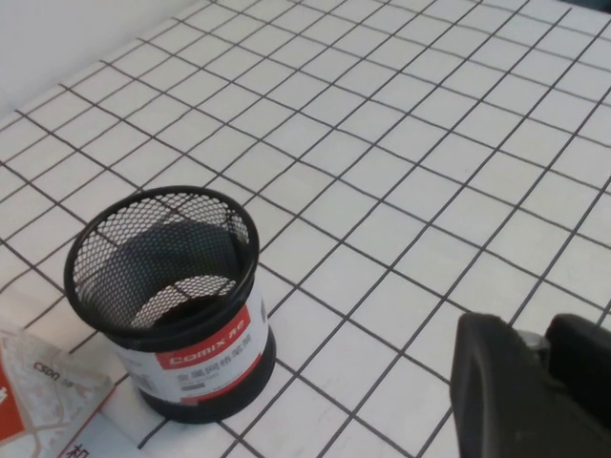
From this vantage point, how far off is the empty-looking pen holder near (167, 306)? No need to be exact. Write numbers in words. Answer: thirty-two centimetres
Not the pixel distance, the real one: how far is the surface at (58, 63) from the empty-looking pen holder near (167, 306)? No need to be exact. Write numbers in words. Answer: thirty-two centimetres
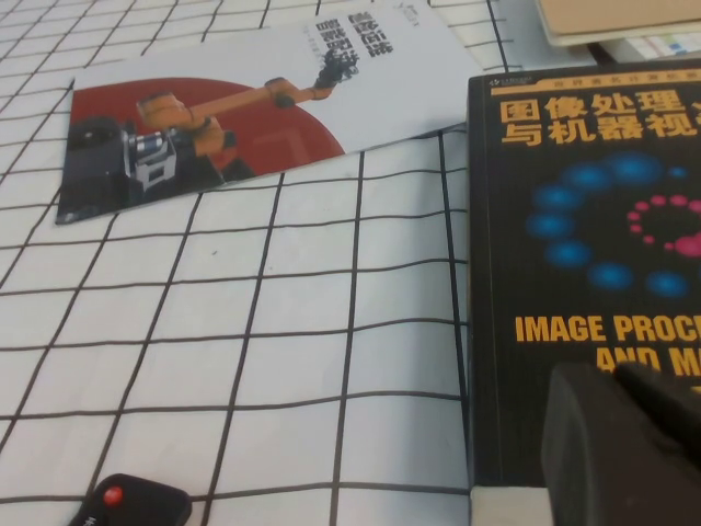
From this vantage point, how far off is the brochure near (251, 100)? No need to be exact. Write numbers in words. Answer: forty-nine centimetres
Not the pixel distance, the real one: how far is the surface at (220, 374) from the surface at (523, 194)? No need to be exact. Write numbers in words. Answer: sixteen centimetres
